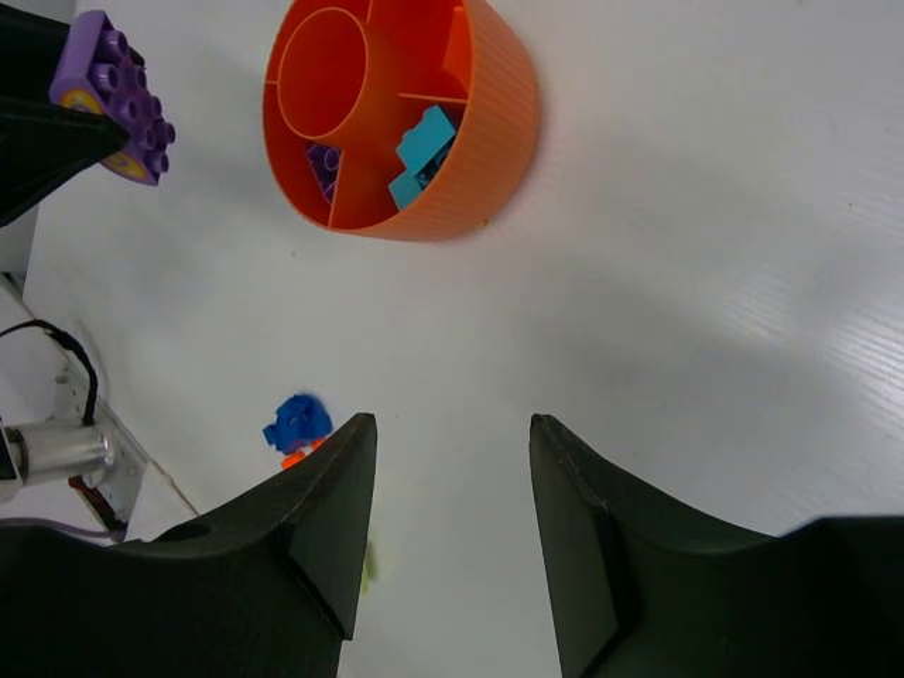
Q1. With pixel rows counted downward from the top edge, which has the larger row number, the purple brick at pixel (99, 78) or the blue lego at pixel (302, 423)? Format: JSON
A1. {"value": "the blue lego"}

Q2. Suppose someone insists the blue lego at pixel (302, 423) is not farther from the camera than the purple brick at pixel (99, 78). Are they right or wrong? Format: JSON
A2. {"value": "wrong"}

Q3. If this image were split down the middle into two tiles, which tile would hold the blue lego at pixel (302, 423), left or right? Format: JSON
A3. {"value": "left"}

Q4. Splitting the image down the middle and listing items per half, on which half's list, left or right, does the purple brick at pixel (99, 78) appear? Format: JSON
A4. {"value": "left"}

